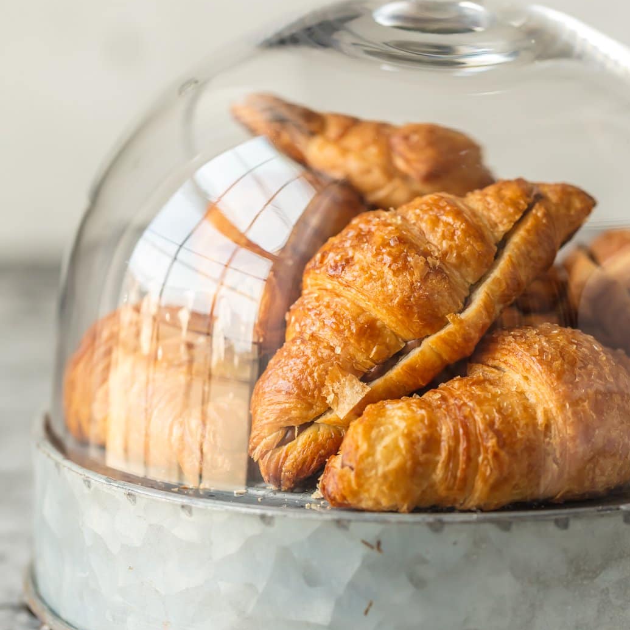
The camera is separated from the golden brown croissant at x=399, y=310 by 57.3 cm.
